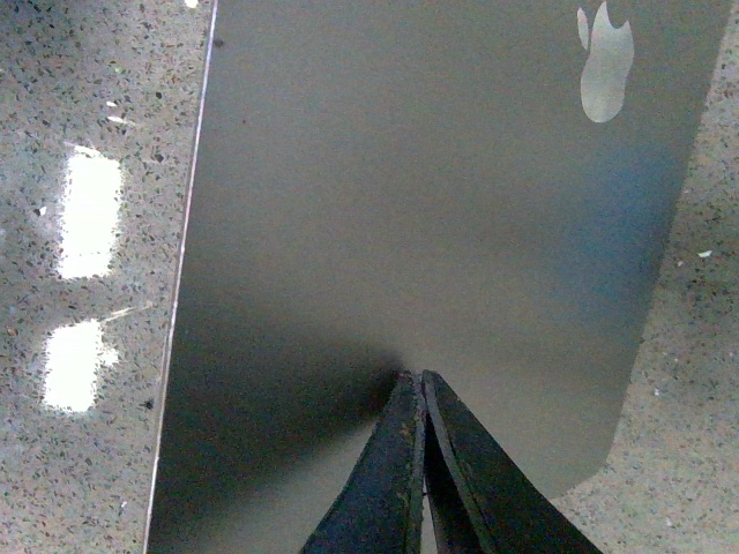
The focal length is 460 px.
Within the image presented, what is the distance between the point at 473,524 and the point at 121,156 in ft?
0.66

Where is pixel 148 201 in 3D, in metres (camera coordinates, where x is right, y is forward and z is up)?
(-0.097, 0.201, 0.036)

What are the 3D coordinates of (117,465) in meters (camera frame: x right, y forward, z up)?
(-0.120, 0.216, -0.087)

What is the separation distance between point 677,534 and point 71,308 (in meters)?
0.32

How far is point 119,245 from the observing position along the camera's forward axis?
20.3cm

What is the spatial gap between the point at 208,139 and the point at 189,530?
0.07m

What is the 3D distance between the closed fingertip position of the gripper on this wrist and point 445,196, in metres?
0.04

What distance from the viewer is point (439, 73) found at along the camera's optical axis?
0.09 meters

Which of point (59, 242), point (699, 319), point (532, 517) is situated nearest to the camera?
point (532, 517)

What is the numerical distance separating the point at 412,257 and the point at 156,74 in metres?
0.16

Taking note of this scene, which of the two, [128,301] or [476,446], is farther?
[128,301]

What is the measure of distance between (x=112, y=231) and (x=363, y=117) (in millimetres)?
162

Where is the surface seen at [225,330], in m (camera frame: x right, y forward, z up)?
(-0.024, 0.076, -0.008)

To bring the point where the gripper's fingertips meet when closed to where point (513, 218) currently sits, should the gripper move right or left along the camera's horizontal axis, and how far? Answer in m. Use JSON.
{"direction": "right", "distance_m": 0.028}

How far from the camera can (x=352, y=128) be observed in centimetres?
8.5

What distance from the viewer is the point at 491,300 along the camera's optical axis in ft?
0.38

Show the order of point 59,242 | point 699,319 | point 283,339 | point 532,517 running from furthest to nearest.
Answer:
1. point 699,319
2. point 59,242
3. point 283,339
4. point 532,517

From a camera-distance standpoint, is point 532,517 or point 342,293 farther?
point 342,293

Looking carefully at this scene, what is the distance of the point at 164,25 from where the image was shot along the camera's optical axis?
19.2 cm

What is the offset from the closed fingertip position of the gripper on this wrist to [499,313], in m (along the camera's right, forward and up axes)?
(0.026, 0.019, 0.015)

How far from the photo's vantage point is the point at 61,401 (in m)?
0.21

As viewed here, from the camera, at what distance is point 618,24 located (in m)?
0.14

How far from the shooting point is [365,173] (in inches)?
3.47

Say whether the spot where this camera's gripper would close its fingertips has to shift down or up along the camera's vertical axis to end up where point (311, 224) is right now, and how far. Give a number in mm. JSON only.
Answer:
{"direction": "up", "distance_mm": 33}

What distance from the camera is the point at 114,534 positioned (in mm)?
221

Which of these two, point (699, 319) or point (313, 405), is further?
point (699, 319)

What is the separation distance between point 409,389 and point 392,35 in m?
0.07
